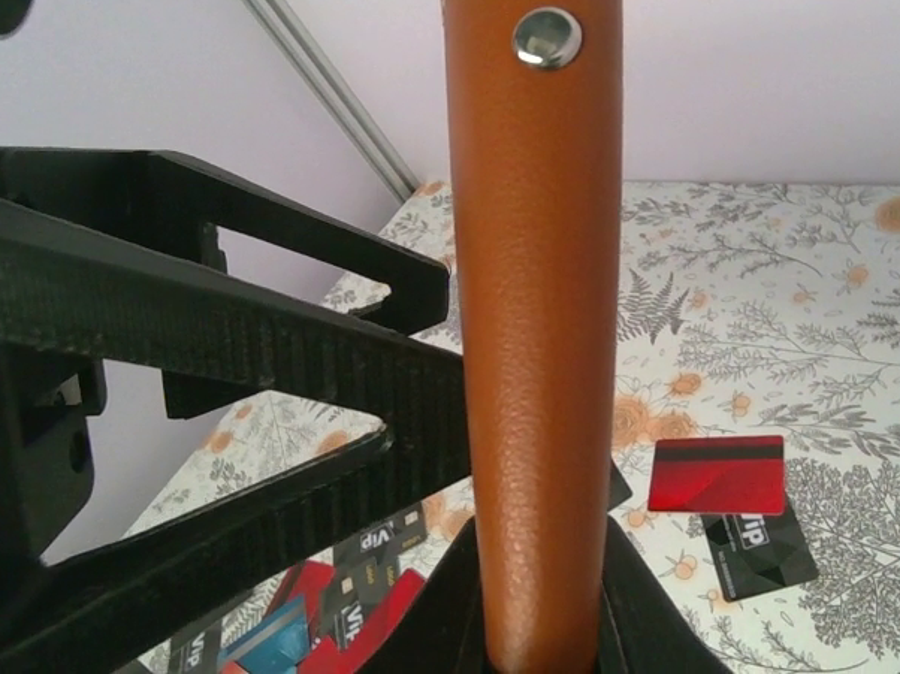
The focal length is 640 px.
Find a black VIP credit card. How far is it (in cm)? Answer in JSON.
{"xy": [760, 553], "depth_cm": 37.1}
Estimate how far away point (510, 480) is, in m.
0.06
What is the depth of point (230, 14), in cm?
70.3
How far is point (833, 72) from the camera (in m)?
0.46
